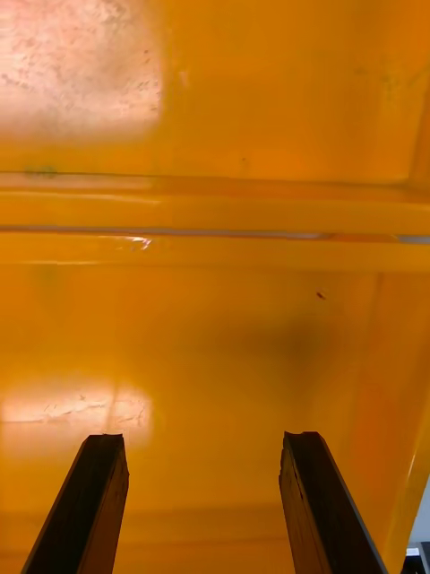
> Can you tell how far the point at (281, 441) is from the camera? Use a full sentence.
The camera is separated from the point at (281, 441) by 0.284 metres.
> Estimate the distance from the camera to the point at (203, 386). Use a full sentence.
Seen from the camera, the point at (203, 386) lies at a depth of 0.261 metres.
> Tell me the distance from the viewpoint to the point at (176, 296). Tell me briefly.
The point at (176, 296) sits 0.237 metres from the camera.
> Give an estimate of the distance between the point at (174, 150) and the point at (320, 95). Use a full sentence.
The real-world distance between the point at (174, 150) and the point at (320, 95) is approximately 0.091 metres.
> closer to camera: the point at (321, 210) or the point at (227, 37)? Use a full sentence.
Between the point at (321, 210) and the point at (227, 37), the one that comes first in depth is the point at (321, 210).
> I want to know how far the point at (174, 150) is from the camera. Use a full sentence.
The range from the camera to the point at (174, 150) is 0.208 metres.
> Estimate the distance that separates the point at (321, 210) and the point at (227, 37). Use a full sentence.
Taking depth into account, the point at (321, 210) and the point at (227, 37) are 0.114 metres apart.
